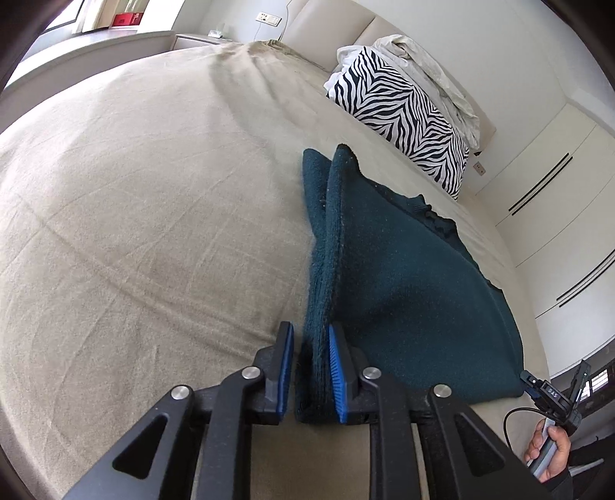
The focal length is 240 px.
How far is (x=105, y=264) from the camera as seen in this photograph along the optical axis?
0.286 feet

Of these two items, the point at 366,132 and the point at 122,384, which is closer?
the point at 122,384

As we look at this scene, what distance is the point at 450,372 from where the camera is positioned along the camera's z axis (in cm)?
17.1

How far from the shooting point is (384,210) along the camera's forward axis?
0.793ft

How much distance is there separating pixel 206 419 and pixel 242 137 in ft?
0.744

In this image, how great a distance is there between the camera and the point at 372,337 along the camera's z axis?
149mm

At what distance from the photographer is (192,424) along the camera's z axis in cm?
5.9

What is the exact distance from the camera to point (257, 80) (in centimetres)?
34.9

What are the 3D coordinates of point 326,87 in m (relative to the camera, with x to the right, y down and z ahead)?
(0.080, -0.622, 0.674)

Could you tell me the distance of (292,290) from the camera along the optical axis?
0.462ft

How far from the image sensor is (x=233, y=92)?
0.857 feet

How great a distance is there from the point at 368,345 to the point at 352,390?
0.077 meters

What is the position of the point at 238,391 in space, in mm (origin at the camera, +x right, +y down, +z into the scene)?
(-22, 42, 68)

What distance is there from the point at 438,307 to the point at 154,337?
23.0 cm

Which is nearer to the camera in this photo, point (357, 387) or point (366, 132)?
point (357, 387)

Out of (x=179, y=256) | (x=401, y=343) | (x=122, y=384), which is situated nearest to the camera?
(x=122, y=384)

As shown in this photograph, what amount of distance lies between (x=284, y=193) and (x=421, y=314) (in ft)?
0.512

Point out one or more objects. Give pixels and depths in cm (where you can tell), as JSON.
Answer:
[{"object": "dark teal fleece garment", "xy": [407, 292], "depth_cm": 18.7}, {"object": "zebra-striped pillow", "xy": [403, 115], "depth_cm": 61.5}, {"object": "crumpled white duvet", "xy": [430, 69]}]
